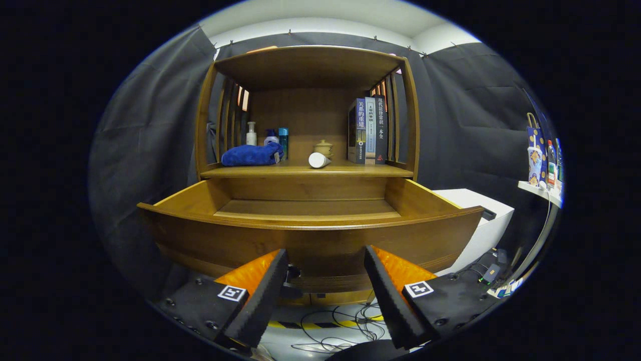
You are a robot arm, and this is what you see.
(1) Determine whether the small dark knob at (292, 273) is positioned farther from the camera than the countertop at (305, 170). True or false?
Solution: False.
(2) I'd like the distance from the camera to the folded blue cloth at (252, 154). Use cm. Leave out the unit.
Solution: 44.5
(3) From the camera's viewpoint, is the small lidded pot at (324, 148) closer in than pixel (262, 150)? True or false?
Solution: False.
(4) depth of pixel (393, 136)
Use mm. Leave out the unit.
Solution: 477
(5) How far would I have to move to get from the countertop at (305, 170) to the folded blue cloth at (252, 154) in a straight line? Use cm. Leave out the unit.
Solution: 19.6
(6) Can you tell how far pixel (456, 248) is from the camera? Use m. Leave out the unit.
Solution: 0.161
